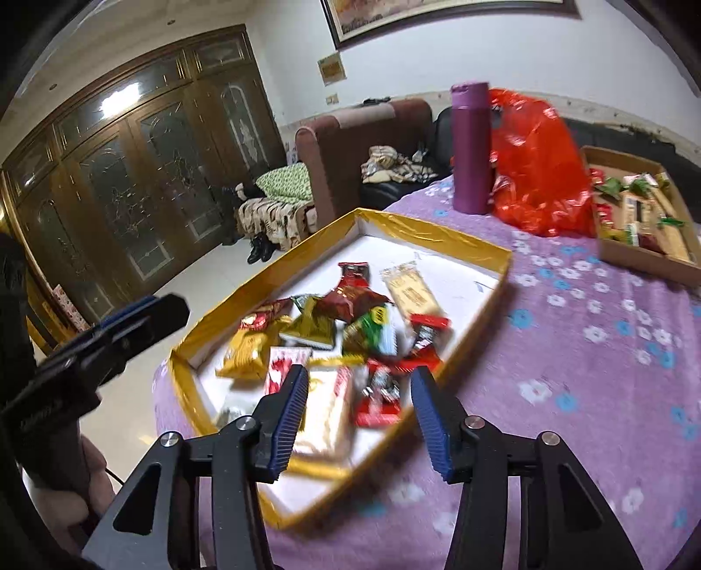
is the gold-edged tray at pixel (434,230) nearer to camera compared to the spot at pixel (491,247)
no
How far back from the lens is the spot at pixel (284,329) in centimetres? Leave out the unit.
25.9
Please tell me the depth of the spot at pixel (277,115) as seen from the camera. I need it in centimetres. Leave out the unit.
265.9
Report the depth value at the spot at pixel (546,318). I need it in centimetres. Leave out the unit.
22.4
please estimate depth for the spot at pixel (382,531)
I need it in centimetres. Leave out the unit.
12.9
